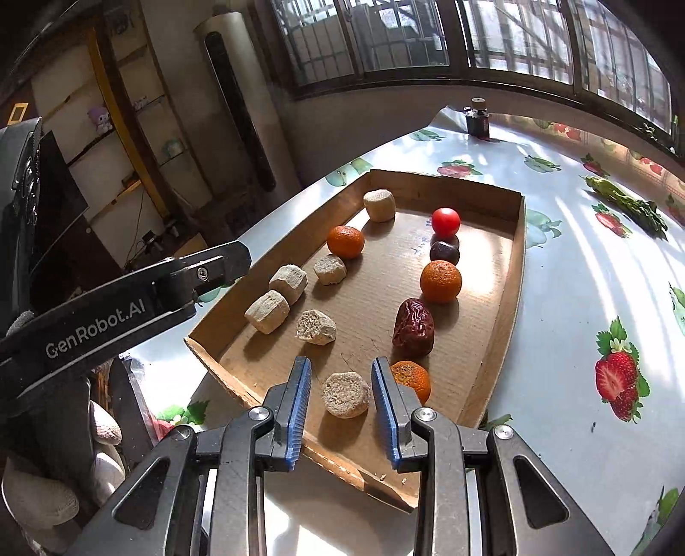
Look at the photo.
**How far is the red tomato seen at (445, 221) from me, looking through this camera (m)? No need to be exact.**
I'd say 0.23 m.

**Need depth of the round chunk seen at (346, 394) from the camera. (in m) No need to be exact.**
That's 0.14 m.

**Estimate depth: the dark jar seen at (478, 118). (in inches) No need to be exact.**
Approximately 17 in.

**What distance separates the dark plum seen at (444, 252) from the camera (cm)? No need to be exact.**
The depth is 20 cm.

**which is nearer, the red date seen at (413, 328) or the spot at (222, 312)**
The red date seen at (413, 328) is the nearer one.

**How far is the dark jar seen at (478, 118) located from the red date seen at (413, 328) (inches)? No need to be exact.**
Just about 22 in.

